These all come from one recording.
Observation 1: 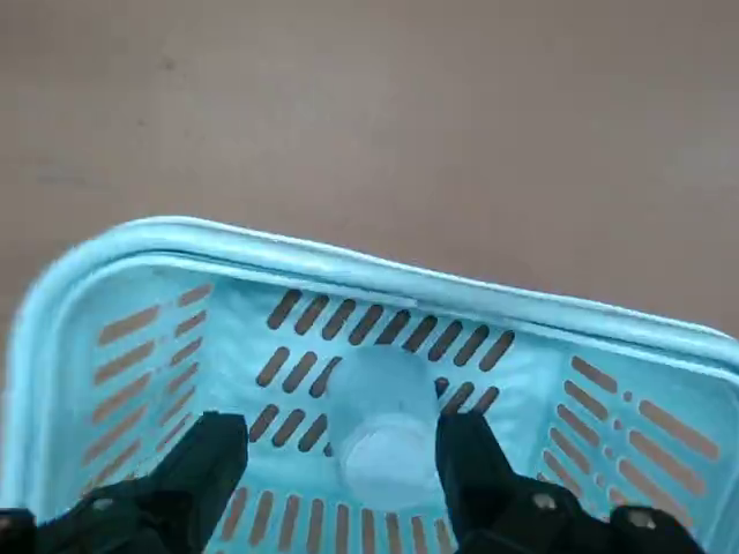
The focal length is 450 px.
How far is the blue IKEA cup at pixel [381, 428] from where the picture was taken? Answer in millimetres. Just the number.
209
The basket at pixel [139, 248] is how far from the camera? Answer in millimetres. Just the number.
136
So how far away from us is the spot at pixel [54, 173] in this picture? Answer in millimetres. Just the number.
270
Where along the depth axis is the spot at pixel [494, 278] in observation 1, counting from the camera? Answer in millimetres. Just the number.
294
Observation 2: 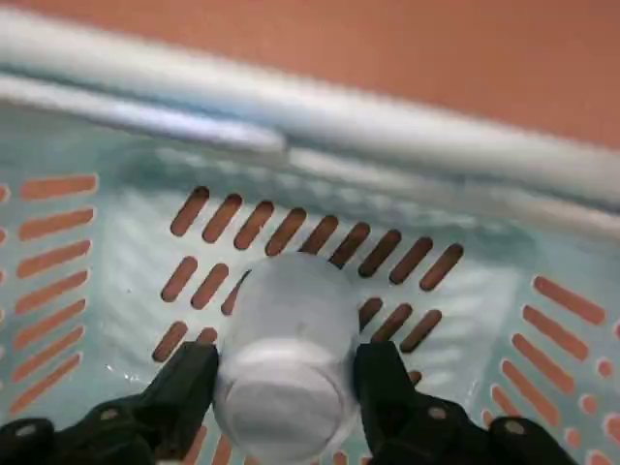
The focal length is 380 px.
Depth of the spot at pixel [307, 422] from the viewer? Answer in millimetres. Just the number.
123
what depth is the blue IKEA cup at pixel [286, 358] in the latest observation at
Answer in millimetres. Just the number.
117
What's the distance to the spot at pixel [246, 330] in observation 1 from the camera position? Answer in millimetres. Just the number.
292
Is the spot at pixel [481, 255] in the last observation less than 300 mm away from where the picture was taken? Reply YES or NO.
YES.
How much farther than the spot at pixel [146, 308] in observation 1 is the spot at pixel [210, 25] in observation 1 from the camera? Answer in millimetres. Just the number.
68
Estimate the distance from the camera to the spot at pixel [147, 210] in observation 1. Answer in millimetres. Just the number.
276
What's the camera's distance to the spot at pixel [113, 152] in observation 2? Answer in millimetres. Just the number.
191
